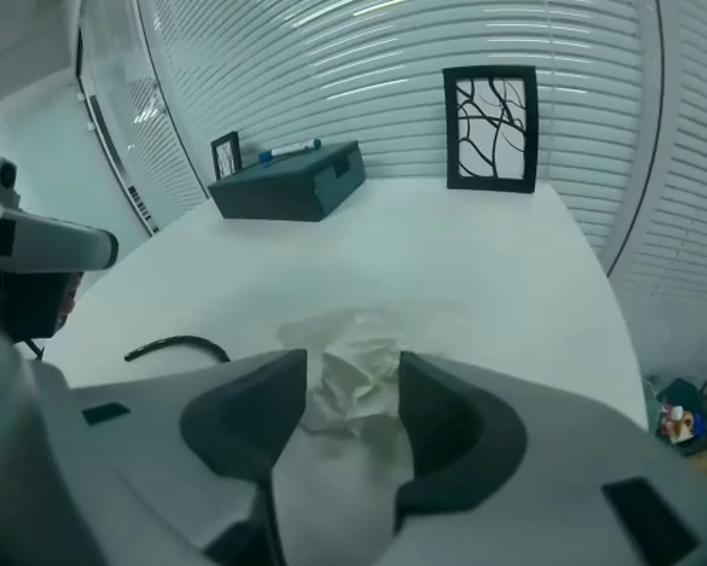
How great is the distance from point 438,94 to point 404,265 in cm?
25.5

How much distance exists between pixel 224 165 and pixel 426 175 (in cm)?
47.2

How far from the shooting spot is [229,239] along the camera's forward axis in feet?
0.956

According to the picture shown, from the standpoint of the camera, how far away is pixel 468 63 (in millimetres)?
171

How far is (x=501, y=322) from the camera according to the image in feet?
0.389

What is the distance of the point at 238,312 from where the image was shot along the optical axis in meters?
0.178

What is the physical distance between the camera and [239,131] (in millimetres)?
403

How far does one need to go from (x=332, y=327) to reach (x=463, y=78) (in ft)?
0.999

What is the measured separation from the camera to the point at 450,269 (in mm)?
159

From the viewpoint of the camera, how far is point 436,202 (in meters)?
0.235

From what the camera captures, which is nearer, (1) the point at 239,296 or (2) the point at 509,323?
(2) the point at 509,323

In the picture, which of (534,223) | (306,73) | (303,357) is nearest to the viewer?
(303,357)

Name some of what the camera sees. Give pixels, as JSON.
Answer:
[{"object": "crumpled white tissue", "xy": [346, 390]}]

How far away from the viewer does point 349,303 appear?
0.523 feet

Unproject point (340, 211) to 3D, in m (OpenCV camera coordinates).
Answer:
(-0.017, -0.094, 0.272)

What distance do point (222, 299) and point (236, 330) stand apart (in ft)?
0.169

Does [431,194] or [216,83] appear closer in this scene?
[431,194]

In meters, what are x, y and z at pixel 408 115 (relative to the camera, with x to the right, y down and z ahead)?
(0.082, -0.243, 0.255)
